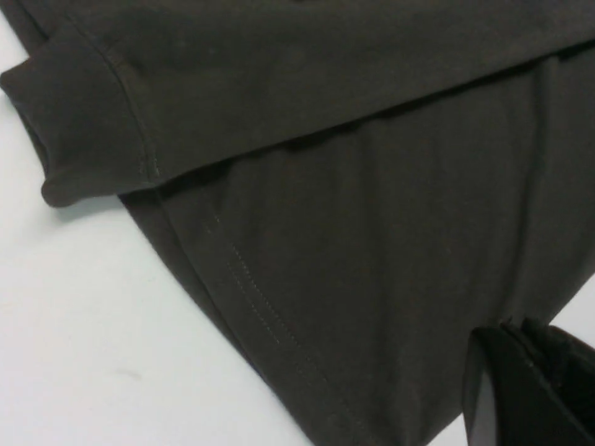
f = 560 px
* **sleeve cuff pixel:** (77, 142)
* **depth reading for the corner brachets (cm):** Not in frame.
